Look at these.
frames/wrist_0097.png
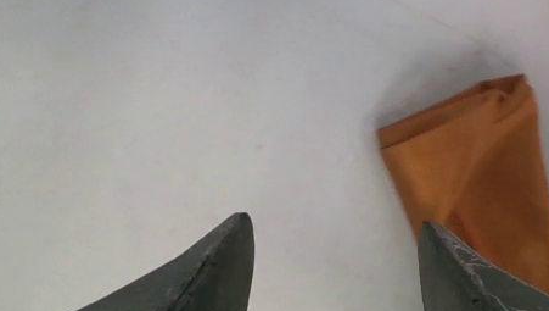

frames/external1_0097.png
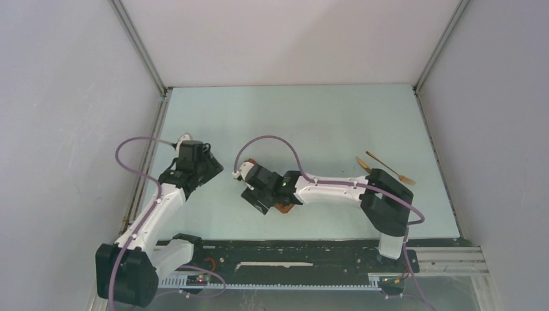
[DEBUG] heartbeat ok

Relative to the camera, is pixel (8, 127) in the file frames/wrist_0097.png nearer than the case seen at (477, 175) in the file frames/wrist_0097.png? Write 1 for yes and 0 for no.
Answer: 1
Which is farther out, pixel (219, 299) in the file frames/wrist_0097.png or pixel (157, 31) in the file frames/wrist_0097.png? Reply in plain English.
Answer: Pixel (157, 31) in the file frames/wrist_0097.png is the farther one.
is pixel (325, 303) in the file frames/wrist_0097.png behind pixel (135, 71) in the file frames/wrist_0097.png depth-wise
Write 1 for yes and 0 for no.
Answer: 1
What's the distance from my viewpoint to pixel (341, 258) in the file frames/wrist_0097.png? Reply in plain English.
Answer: 26.1 cm from the camera.
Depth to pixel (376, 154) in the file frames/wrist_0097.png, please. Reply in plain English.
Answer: Around 25.7 cm.
